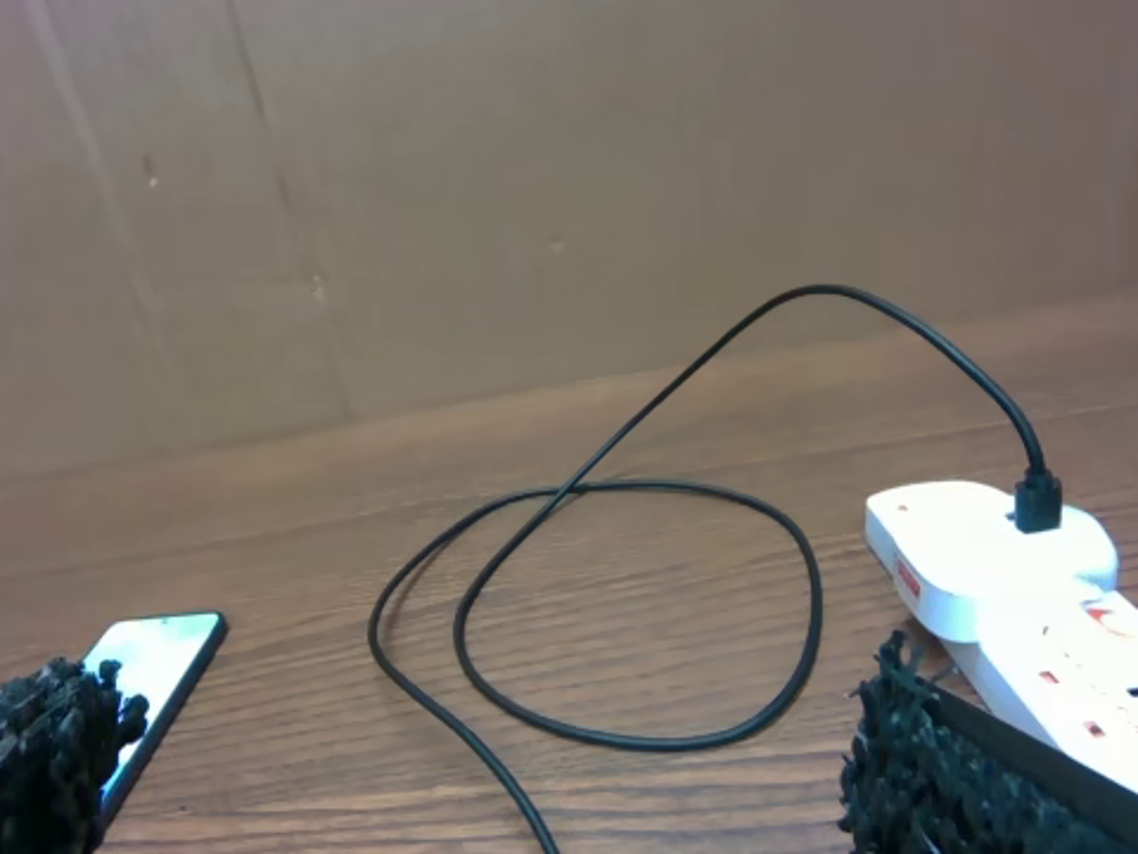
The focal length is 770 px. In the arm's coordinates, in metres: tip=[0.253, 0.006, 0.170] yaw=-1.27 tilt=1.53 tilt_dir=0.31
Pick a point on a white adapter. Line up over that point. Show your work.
White adapter: pixel (1077, 672)
Where the gripper would land: below the image
Error right in the image ≈ 0.173 m
Error up in the image ≈ 0.128 m
Image right, in the arm's axes = (cos(yaw), sin(yaw)) = (cos(-1.27), sin(-1.27)) = (0.296, -0.955)
Image up, in the arm's axes = (-sin(yaw), cos(yaw)) = (0.955, 0.296)
Move = error right × image right + error up × image up = 0.173 × (0.296, -0.955) + 0.128 × (0.955, 0.296) = (0.173, -0.127) m
Goal = tip + move = (0.253, 0.006) + (0.173, -0.127) = (0.426, -0.121) m
Length of the move = √(0.173² + (-0.127)²) = 0.215 m
Lined up to begin with (within 0.02 m)? 0.215 ≥ 0.02, so no
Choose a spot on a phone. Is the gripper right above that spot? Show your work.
Phone: pixel (160, 644)
Where the gripper would land: below the image
Error right in the image ≈ -0.223 m
Error up in the image ≈ 0.248 m
Image right, in the arm's axes = (cos(yaw), sin(yaw)) = (cos(-1.27), sin(-1.27)) = (0.296, -0.955)
Image up, in the arm's axes = (-sin(yaw), cos(yaw)) = (0.955, 0.296)
Move = error right × image right + error up × image up = -0.223 × (0.296, -0.955) + 0.248 × (0.955, 0.296) = (0.171, 0.286) m
Goal = tip + move = (0.253, 0.006) + (0.171, 0.286) = (0.424, 0.292) m
Length of the move = √(0.171² + 0.286²) = 0.333 m
Lined up (within 0.02 m)? 0.333 ≥ 0.02, so no
